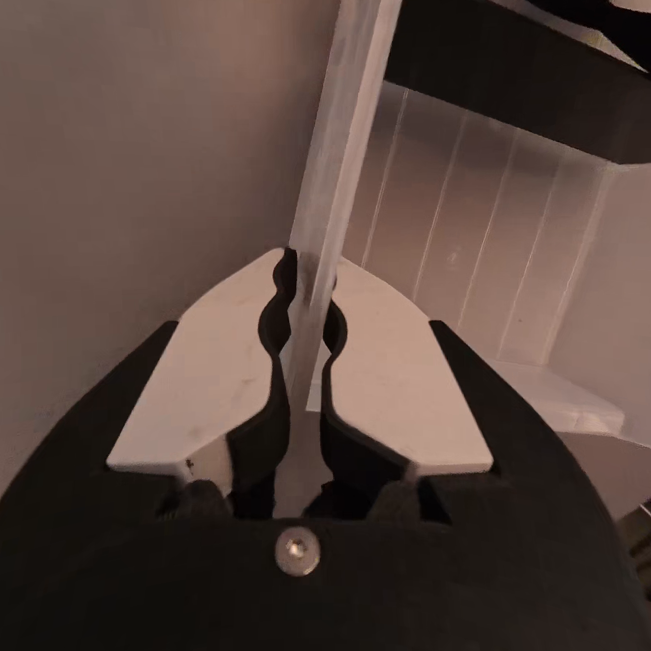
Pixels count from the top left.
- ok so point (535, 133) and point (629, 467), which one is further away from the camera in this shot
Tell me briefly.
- Point (629, 467), I'd say.
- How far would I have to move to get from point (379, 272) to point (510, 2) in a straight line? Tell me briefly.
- approx 14.6 centimetres
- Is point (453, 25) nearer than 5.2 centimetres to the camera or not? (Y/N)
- N
